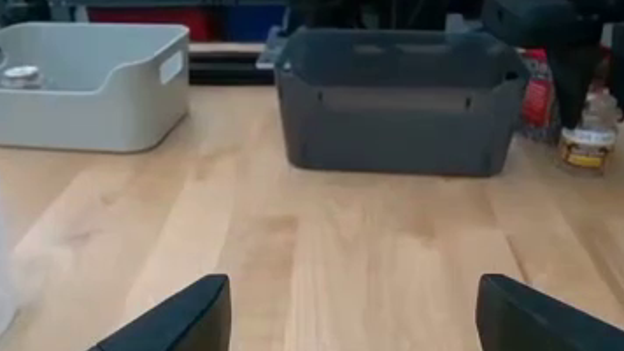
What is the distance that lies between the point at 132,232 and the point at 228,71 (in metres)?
0.322

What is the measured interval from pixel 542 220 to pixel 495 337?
330mm

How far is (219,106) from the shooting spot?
60.5cm

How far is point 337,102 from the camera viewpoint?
16.97 inches

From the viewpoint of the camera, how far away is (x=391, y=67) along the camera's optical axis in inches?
21.50

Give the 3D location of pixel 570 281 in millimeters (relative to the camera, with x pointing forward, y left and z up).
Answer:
(338, -154, -64)

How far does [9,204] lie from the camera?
0.422 metres

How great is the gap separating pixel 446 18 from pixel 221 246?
0.720 metres

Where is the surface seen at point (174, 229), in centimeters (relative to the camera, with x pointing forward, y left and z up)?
(39.2, 9.6, -3.7)

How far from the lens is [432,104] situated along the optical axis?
1.404 feet

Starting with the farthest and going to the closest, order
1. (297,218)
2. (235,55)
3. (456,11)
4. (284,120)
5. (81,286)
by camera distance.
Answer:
1. (456,11)
2. (235,55)
3. (284,120)
4. (297,218)
5. (81,286)

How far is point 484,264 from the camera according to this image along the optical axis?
355 mm

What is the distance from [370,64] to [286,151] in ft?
0.390

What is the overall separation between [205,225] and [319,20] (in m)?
0.317

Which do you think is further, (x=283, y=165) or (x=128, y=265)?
(x=283, y=165)

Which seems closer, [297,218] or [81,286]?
[81,286]

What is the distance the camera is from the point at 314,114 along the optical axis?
0.438m

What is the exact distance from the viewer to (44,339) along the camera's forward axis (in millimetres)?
295

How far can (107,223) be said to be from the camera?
1.309 feet

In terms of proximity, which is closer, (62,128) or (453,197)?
(453,197)

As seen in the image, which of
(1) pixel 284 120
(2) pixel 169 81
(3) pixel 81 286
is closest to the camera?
(3) pixel 81 286

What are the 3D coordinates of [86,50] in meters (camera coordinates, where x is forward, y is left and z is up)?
(0.583, 0.231, 0.128)

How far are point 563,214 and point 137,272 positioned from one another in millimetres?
295
